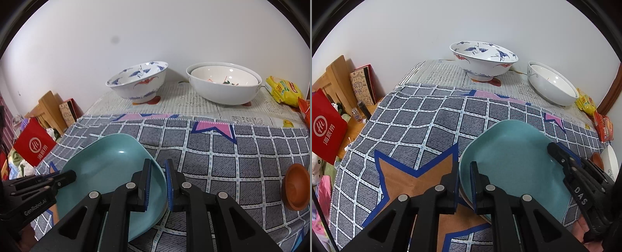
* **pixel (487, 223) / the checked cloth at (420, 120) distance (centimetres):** 19
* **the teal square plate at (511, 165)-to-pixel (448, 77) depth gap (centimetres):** 15
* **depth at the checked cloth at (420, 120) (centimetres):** 19
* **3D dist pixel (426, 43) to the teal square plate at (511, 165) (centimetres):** 45
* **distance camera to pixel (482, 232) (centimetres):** 11
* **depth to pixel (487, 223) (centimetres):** 12
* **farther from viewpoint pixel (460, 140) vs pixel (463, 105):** pixel (463, 105)
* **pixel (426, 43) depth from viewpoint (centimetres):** 31
